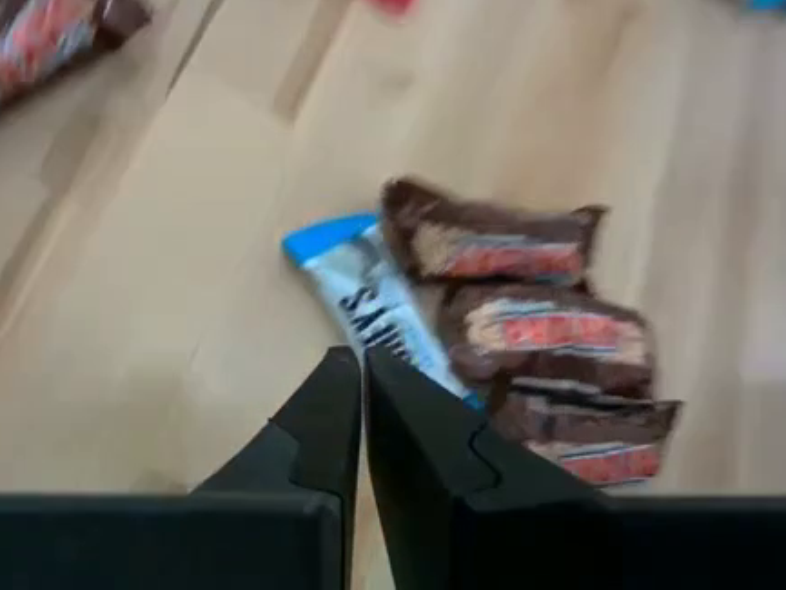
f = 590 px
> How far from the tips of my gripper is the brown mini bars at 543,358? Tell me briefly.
About 13.5 cm from the brown mini bars at 543,358.
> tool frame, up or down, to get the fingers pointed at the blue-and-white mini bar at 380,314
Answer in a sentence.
To aim directly at the blue-and-white mini bar at 380,314, the end effector must shift, in its own frame, down.
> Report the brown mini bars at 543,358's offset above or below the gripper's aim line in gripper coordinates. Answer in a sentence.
The gripper's vertical error to the brown mini bars at 543,358, expressed in its own frame, is 5.1 cm down.
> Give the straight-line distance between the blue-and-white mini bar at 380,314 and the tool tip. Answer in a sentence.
Distance is 9.3 cm.
